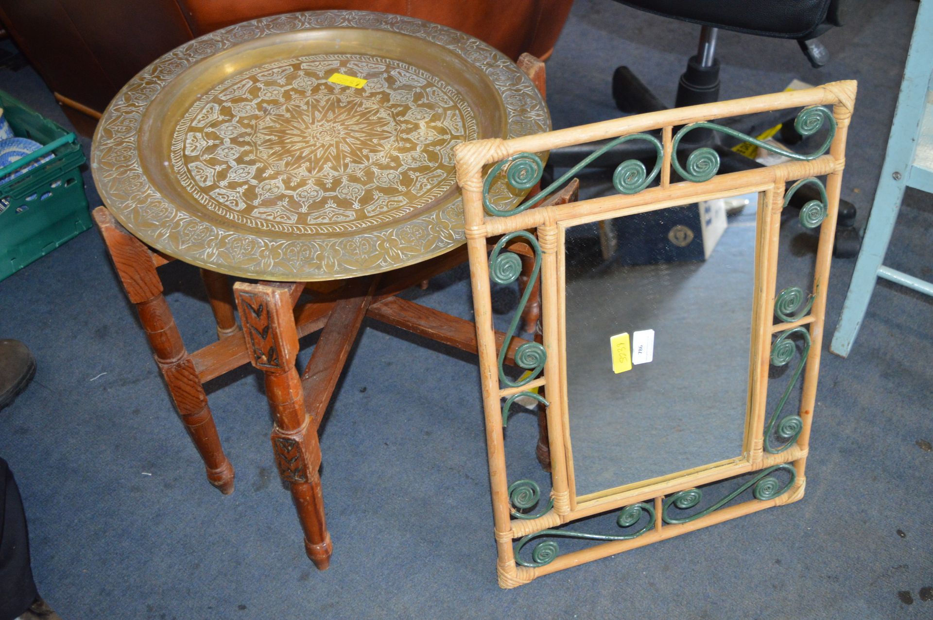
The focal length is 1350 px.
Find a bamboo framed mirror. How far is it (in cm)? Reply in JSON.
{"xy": [650, 331], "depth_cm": 197.0}
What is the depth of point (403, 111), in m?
2.092
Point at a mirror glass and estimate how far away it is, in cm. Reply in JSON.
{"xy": [660, 339], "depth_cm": 198.9}
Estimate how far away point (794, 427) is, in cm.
211.8
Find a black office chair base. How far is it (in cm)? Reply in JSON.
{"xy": [731, 159], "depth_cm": 266.7}
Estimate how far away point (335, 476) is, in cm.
229.7
